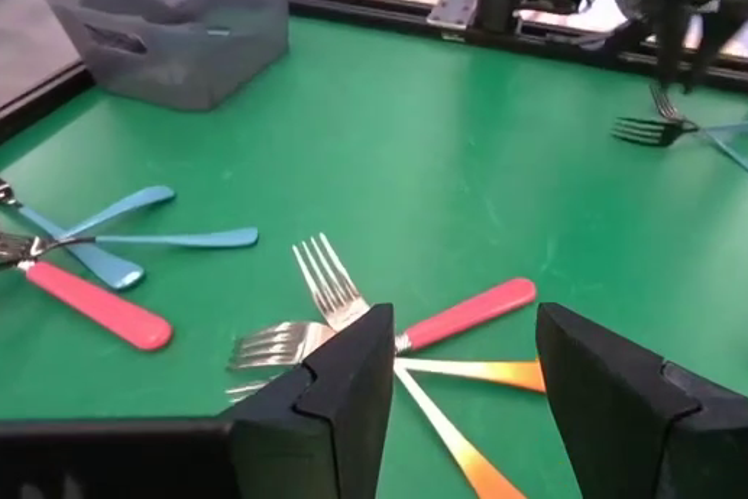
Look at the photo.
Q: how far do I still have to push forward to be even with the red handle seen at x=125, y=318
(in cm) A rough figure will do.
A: 14
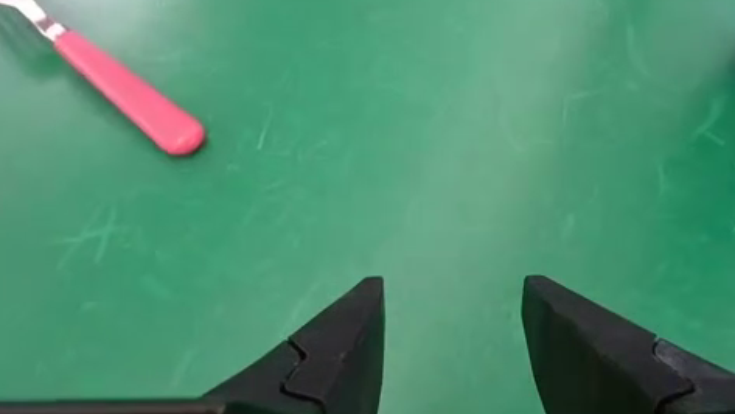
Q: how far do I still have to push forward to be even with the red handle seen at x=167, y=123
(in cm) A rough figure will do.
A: 13
